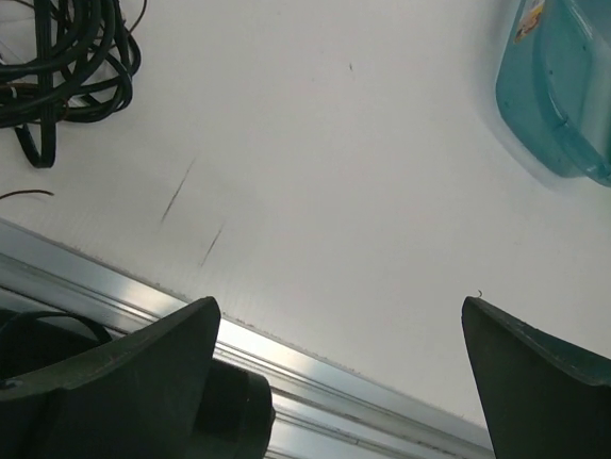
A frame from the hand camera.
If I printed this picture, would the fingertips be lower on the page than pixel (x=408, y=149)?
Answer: yes
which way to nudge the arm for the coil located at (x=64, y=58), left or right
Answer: left
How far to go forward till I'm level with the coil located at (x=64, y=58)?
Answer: approximately 15.7cm
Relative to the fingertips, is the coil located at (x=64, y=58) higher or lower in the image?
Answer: higher
